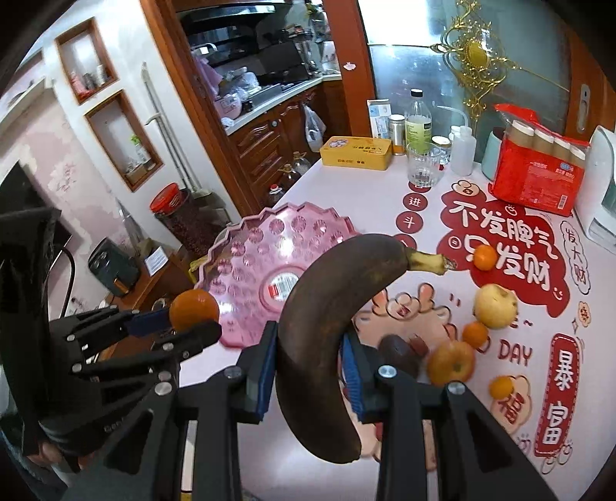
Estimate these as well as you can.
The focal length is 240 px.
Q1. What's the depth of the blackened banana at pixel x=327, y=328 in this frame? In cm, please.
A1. 10.0

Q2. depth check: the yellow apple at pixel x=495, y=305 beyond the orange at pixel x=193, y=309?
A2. yes

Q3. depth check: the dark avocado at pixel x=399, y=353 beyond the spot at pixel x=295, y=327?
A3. yes

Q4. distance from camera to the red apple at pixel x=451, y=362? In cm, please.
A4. 21.6

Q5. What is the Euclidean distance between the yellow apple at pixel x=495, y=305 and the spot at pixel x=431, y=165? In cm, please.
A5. 34.0

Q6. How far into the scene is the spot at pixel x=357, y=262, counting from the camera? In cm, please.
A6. 10.9

